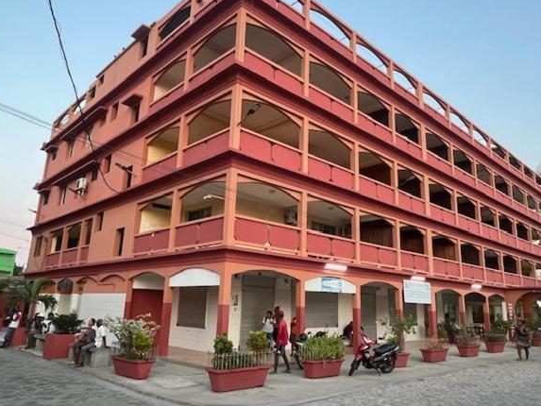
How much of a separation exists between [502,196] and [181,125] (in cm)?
2756

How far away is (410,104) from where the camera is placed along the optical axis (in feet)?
79.0

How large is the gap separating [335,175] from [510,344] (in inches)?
703

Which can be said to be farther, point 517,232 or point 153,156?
point 517,232

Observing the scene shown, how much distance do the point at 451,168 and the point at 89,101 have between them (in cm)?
2452

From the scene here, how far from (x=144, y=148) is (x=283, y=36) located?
8535 mm

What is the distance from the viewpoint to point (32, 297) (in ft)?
67.2

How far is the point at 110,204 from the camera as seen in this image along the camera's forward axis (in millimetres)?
22198

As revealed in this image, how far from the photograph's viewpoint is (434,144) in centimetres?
2874

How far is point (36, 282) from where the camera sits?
20.8 meters

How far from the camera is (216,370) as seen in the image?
10.6 m

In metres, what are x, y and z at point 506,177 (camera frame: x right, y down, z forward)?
(19.77, -2.18, 34.94)

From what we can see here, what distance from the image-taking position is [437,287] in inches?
935

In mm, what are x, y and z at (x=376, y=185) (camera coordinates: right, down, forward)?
(5227, -868, 20729)

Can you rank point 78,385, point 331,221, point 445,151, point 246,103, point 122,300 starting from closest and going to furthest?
1. point 78,385
2. point 246,103
3. point 122,300
4. point 331,221
5. point 445,151

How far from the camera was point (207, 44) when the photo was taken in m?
18.2

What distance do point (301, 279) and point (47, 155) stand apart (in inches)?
1048

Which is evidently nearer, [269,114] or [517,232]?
[269,114]

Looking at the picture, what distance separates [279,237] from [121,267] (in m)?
8.65

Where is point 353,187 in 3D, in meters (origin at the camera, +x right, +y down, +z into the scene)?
(3.82, -0.72, 19.32)

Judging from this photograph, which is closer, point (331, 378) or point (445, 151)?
point (331, 378)

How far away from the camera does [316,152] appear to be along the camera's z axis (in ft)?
73.0

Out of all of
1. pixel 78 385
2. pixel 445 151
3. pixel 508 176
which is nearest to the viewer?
pixel 78 385
